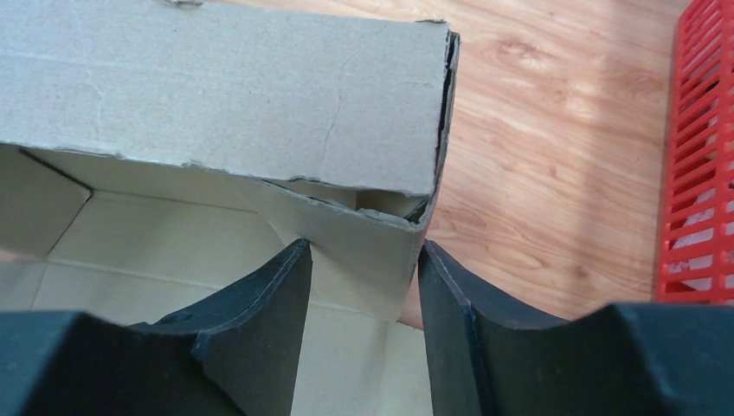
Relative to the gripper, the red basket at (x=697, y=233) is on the right.
